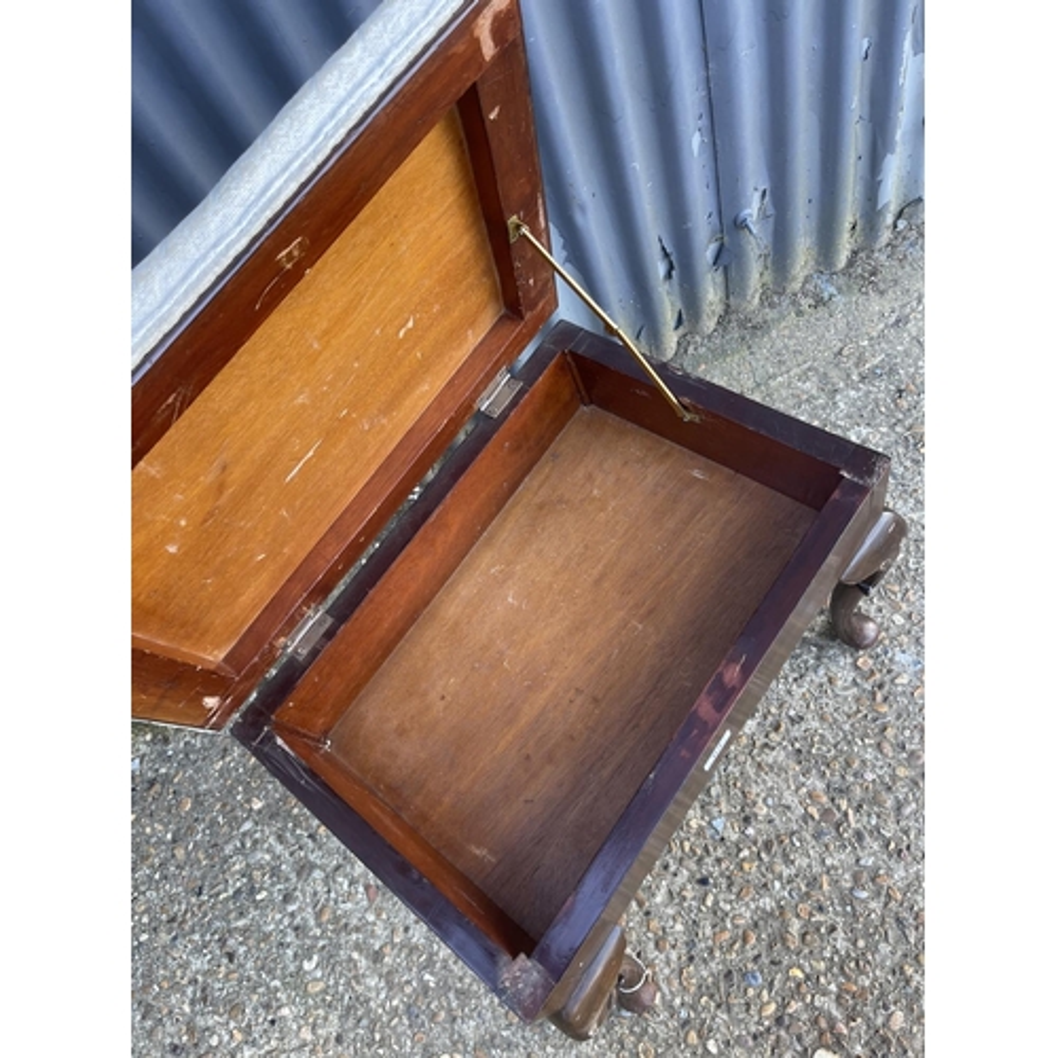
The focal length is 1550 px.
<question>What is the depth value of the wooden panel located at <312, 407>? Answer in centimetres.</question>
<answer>~116.7 cm</answer>
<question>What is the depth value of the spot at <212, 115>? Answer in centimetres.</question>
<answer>~136.2 cm</answer>
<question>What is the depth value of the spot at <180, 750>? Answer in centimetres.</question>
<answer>~173.3 cm</answer>
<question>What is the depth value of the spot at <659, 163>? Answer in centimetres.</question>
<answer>~164.2 cm</answer>
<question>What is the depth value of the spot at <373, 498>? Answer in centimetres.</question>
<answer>~126.8 cm</answer>
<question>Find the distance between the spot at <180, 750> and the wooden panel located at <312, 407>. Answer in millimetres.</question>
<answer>~697 mm</answer>
